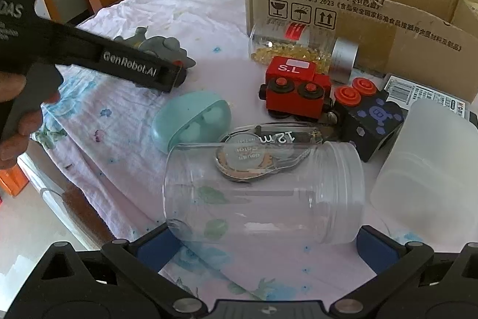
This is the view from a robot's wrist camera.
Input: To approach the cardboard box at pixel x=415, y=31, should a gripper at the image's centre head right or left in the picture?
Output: right
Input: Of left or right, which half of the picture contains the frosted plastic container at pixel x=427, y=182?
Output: right
